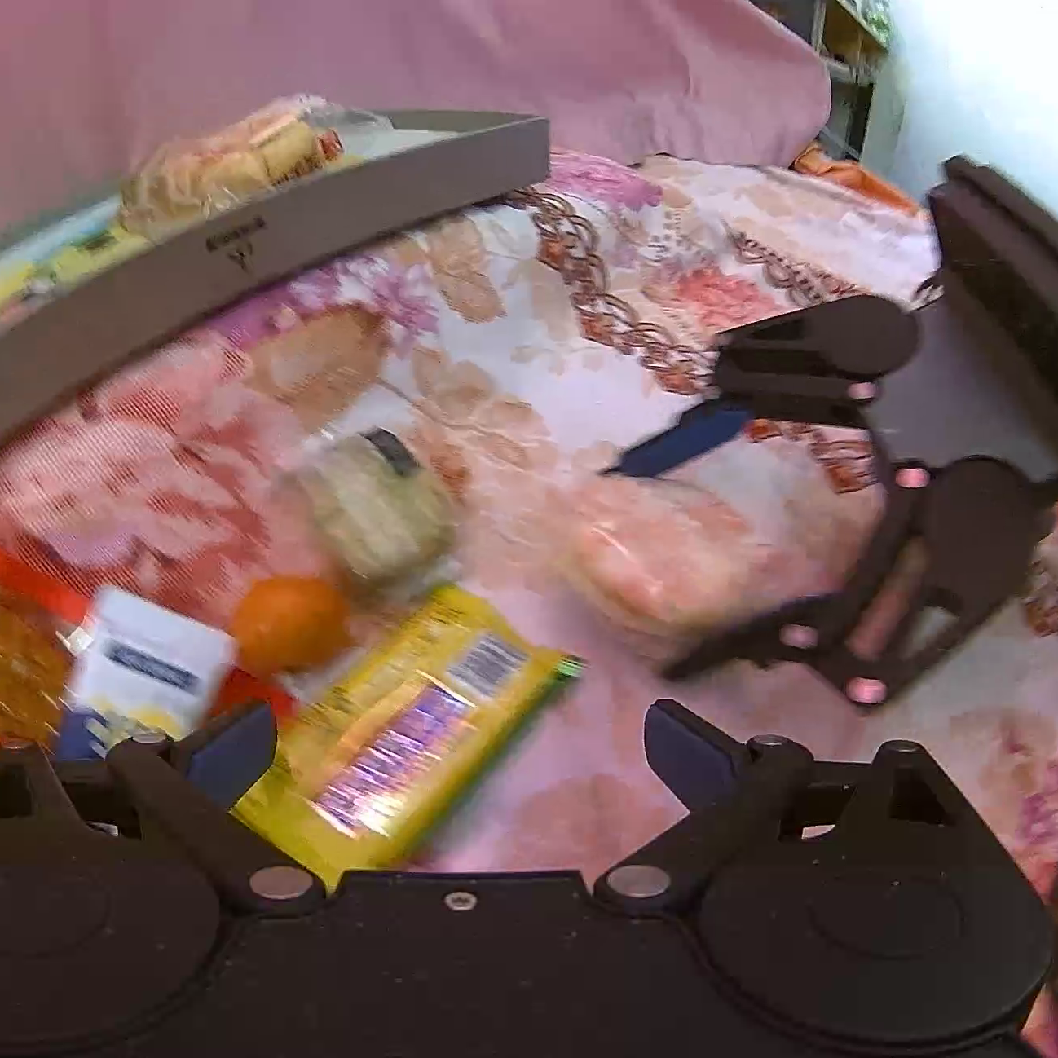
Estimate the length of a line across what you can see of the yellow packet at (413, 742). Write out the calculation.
Actual size ~ 4.8 cm
Edge pixels: (341, 676), (466, 791)
Size in pixels = sqrt((466 - 341)**2 + (791 - 676)**2) = 170 px
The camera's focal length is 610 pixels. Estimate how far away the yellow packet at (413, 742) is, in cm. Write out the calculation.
Depth = focal length * actual size / size in pixels = 610 * 4.8 / 170 = 17.2 cm
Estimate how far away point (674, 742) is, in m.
0.116
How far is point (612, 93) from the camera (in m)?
0.491
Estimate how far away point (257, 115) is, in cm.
22.0
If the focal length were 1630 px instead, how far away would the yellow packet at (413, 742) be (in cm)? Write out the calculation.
Depth = focal length * actual size / size in pixels = 1630 * 4.8 / 170 = 46.0 cm
